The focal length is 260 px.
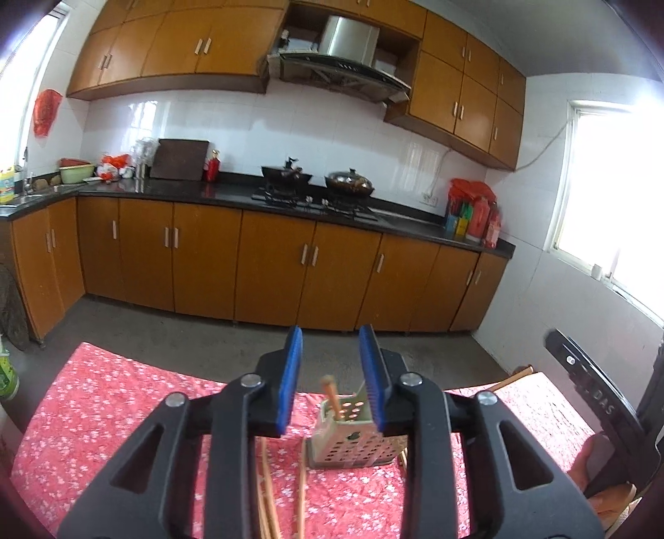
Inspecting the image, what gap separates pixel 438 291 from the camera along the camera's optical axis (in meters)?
1.621

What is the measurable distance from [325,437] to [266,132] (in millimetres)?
1771

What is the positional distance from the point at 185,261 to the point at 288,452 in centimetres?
121.4

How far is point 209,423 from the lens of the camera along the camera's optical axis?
6.2 centimetres

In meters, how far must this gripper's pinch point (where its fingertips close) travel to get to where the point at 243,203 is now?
1.182

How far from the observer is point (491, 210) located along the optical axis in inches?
65.77

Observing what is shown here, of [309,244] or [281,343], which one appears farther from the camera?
[281,343]

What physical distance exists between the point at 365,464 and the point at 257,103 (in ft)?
6.275

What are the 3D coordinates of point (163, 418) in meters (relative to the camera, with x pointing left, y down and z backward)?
(0.051, 0.045, -0.055)

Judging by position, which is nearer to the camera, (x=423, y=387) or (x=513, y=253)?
(x=423, y=387)

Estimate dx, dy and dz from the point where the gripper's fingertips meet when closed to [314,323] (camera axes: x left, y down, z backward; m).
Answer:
(0.100, 0.284, -1.401)

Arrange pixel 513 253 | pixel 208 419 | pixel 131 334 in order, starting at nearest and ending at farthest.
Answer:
pixel 208 419, pixel 131 334, pixel 513 253

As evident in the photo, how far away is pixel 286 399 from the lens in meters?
0.074

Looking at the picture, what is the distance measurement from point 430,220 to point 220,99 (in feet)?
6.195

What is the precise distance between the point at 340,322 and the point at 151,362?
1.136 metres

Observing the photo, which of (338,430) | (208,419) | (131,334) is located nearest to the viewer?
(208,419)

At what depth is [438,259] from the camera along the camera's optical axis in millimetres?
1515

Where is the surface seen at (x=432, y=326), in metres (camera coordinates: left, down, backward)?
(-0.749, 0.414, -1.752)

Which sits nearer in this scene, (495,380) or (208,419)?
(208,419)

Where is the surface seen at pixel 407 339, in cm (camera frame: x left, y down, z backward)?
(-54.7, 49.5, -173.3)

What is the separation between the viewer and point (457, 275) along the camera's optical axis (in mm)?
1604

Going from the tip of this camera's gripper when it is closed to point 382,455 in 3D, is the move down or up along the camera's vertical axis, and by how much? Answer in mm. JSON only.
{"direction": "down", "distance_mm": 214}

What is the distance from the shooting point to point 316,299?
1465 millimetres

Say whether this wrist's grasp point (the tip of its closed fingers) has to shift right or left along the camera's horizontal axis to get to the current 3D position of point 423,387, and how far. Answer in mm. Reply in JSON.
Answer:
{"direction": "right", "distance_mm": 30}

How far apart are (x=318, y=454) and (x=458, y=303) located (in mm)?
1736

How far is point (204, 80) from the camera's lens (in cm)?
109.5

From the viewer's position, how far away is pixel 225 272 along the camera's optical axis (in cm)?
128.9
